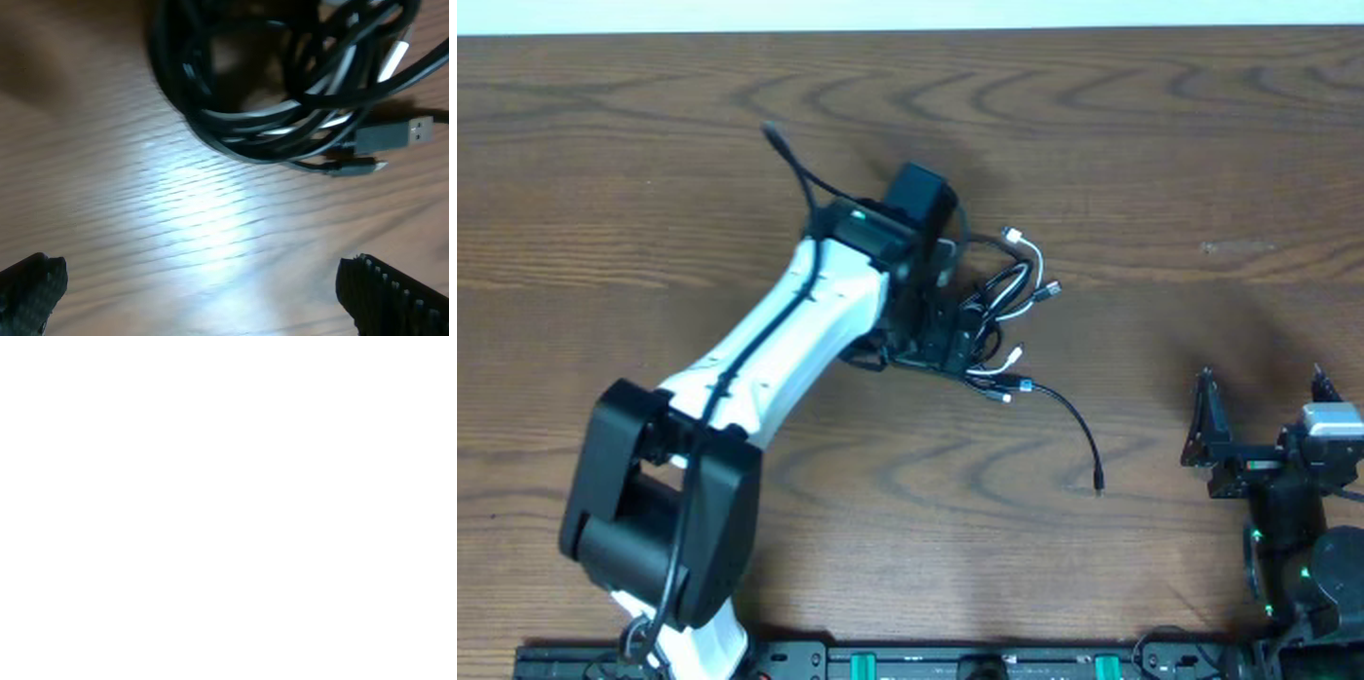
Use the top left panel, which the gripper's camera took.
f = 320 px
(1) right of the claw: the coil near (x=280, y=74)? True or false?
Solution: true
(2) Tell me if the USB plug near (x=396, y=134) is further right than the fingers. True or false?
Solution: true
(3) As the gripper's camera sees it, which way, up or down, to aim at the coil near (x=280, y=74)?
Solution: up
